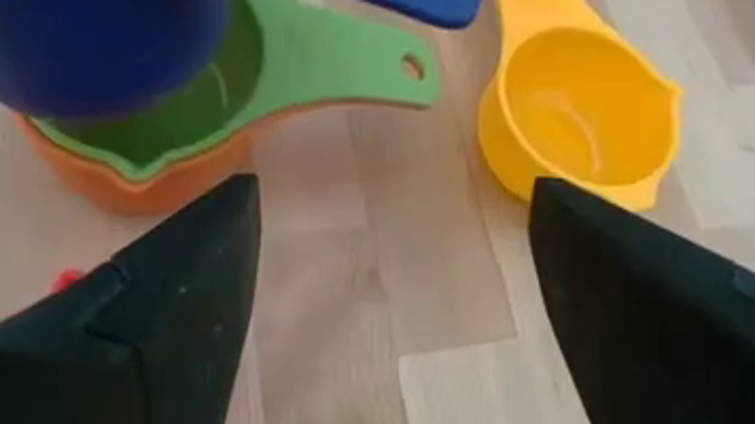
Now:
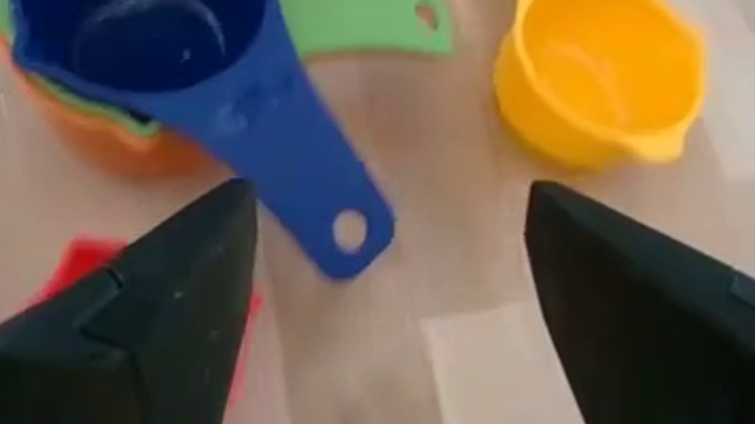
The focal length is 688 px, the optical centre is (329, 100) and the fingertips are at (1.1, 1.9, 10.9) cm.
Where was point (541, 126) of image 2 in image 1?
[522, 174]
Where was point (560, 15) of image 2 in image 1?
[543, 66]
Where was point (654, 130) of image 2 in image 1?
[629, 180]
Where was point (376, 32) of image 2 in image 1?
[363, 82]
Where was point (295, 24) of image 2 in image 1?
[286, 73]
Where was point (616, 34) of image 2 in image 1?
[596, 85]
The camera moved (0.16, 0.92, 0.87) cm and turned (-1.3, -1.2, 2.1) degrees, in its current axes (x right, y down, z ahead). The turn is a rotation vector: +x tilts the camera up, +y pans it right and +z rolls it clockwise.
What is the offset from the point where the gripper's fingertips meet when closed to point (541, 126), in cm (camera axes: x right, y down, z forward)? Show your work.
In image 1: (522, 174)
Lens distortion: small
With the camera's turn undone = (522, 174) rotated by (1.3, 1.2, -2.1) degrees = (540, 151)
Disparity in y = 151 - 126 = 25 px
Pixels from centre = 151 - 100 = 51 px
Depth = (focal length * move down - pixels from centre * move ahead) / disparity = (688 * 0.92 - 51 * 0.87) / 25 = (632.96 - 44.37) / 25 = 588.59 / 25 = 23.5 cm
Right of the camera = (x - centre x) * depth / focal length = (541 - 329) * 23.5 / 688 = 7.2 cm
Down from the camera = (y - centre y) * depth / focal length = (126 - 100) * 23.5 / 688 = 0.9 cm
From the fingertips = (right, down, depth) - fingertips = (7.2, 0.9, 23.5) - (1.1, 1.9, 10.9) = (6.1, -1.0, 12.6) cm
If I closed now, would that point be between the fingertips? no
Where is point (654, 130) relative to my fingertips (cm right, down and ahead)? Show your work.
In image 1: (629, 180)
Lens distortion: small
With the camera's turn undone = (629, 180) rotated by (1.3, 1.2, -2.1) degrees = (648, 154)
Disparity in y = 154 - 130 = 24 px
Pixels from centre = 154 - 100 = 54 px
Depth = (focal length * move down - pixels from centre * move ahead) / disparity = (688 * 0.92 - 54 * 0.87) / 24 = (632.96 - 46.98) / 24 = 585.98 / 24 = 24.4 cm
Right of the camera = (x - centre x) * depth / focal length = (654 - 329) * 24.4 / 688 = 11.5 cm
Down from the camera = (y - centre y) * depth / focal length = (130 - 100) * 24.4 / 688 = 1.1 cm
From the fingertips = (right, down, depth) - fingertips = (11.5, 1.1, 24.4) - (1.1, 1.9, 10.9) = (10.4, -0.8, 13.5) cm
If I closed now, would that point be between the fingertips? no
